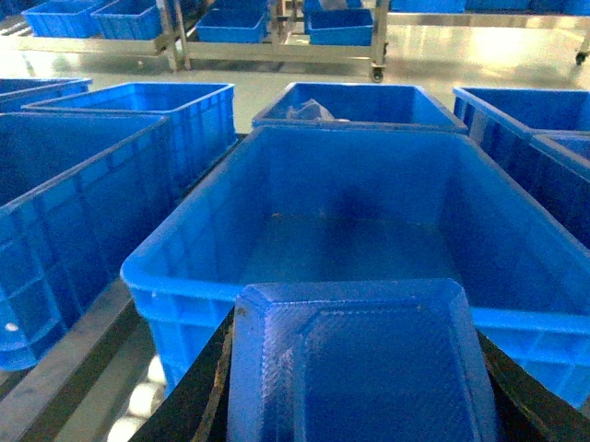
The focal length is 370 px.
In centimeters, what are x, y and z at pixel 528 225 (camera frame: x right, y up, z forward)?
(20.5, 0.3, 33.6)

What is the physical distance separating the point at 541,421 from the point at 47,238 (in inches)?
17.12

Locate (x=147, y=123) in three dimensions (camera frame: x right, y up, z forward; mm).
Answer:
(-278, 189, 662)

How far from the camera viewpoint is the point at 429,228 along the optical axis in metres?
0.62

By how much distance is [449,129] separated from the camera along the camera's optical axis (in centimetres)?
58.3

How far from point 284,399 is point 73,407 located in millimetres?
392

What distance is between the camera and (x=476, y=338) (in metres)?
0.07

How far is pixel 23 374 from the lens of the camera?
0.36 m

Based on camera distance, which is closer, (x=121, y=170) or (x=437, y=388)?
(x=437, y=388)

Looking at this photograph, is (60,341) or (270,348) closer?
(270,348)

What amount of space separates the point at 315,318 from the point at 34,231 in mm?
393

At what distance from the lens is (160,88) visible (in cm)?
106.3

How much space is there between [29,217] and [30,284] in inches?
2.58

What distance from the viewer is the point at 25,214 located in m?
0.34

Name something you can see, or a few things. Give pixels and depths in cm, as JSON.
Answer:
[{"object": "empty blue bin", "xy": [185, 271], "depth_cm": 31.7}]

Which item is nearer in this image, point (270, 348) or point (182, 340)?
point (270, 348)

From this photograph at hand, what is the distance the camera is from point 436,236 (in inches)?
23.56

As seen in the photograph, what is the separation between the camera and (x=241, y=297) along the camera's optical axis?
0.07 meters
